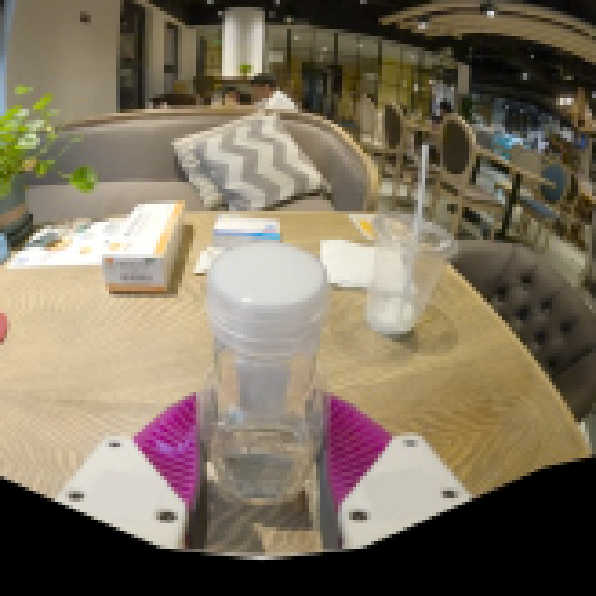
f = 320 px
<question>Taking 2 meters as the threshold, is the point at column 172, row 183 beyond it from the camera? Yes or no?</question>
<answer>no</answer>
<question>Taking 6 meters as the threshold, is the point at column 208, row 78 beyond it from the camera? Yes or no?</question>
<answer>no</answer>
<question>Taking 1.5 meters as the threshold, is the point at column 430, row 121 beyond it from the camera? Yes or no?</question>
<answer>yes</answer>
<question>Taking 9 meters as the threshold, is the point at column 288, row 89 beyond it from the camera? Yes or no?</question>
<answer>no</answer>
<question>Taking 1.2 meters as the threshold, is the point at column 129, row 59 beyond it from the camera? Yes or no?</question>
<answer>yes</answer>
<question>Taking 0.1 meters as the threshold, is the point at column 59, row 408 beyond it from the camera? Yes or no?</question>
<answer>yes</answer>
